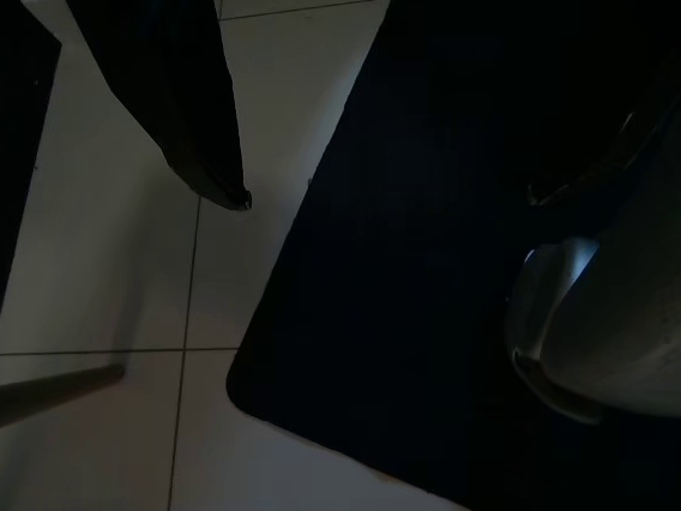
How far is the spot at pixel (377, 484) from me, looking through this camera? The estimated depth of the spot at pixel (377, 484) from the camera is 21.7 in.
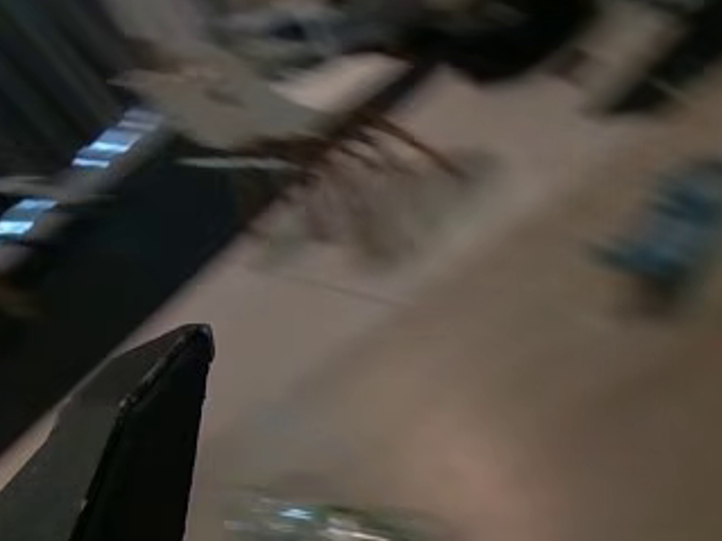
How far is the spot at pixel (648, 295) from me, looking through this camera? The estimated depth of the spot at pixel (648, 295) from the camera is 20.9 in.
